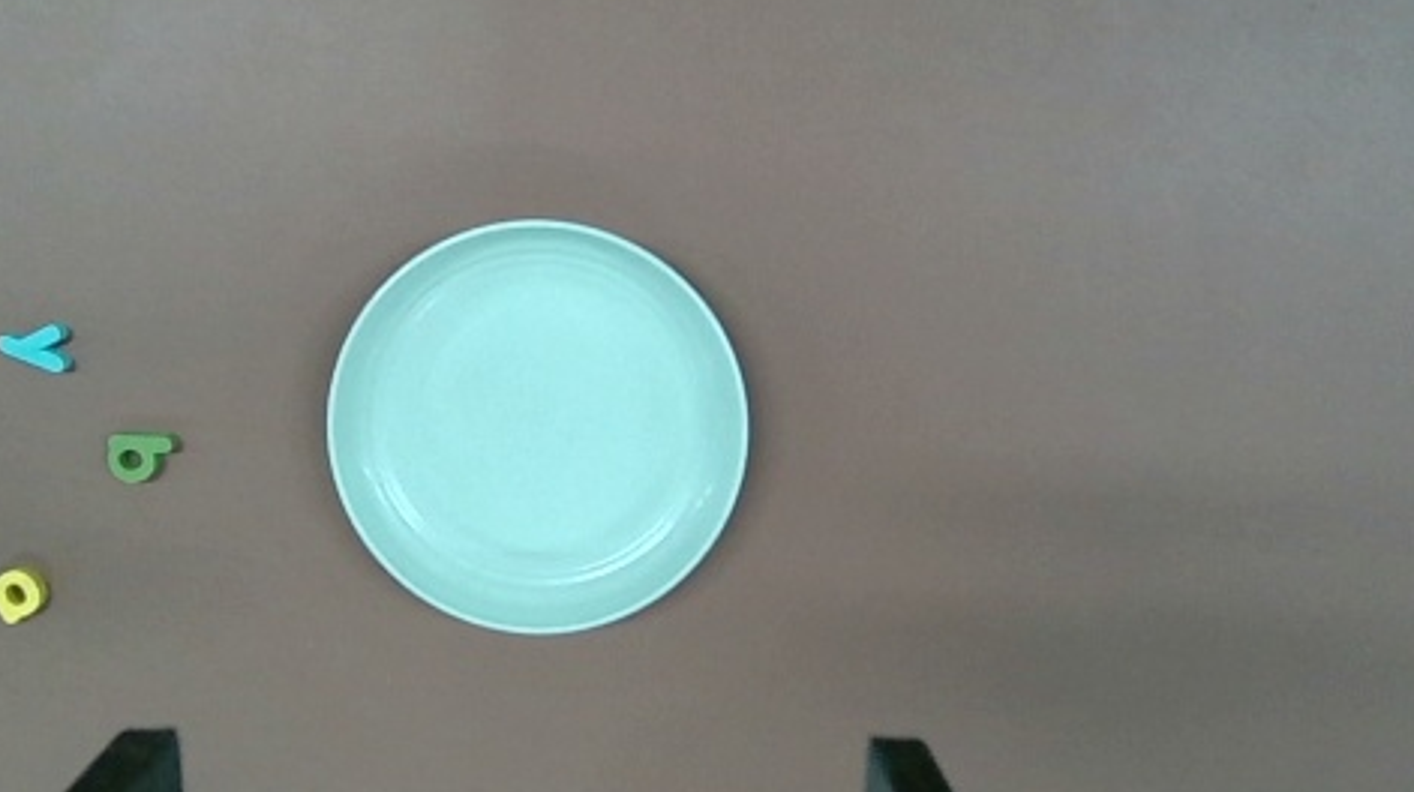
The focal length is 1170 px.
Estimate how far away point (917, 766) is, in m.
0.137
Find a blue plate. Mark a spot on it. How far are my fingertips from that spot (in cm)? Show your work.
Where the fingertips would meet: pixel (534, 763), depth ≈ 16.4 cm
Blue plate: pixel (538, 418), depth ≈ 56.5 cm
Ahead = object depth - fingertip depth = 56.5 - 16.4 = 40.1 cm
Right of the fingertips ≈ -2.4 cm
Down from the fingertips ≈ -2.2 cm
Straight-line distance = sqrt(ahead^2 + right^2 + down^2) = sqrt(40.1^2 + (-2.4)^2 + (-2.2)^2) = 40.2 cm
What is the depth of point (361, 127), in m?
0.556
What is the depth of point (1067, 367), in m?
0.556
